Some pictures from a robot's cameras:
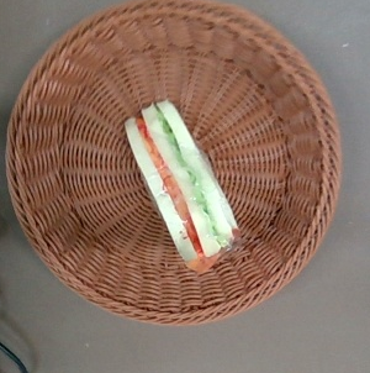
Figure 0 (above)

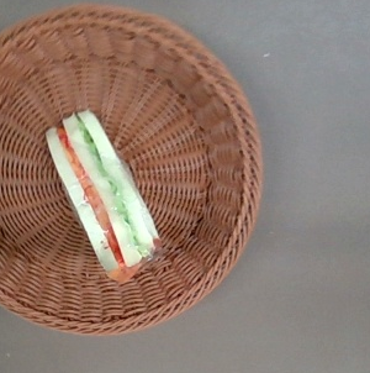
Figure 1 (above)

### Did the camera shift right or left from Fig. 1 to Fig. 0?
Left

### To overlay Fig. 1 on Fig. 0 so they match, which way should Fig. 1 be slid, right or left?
Right

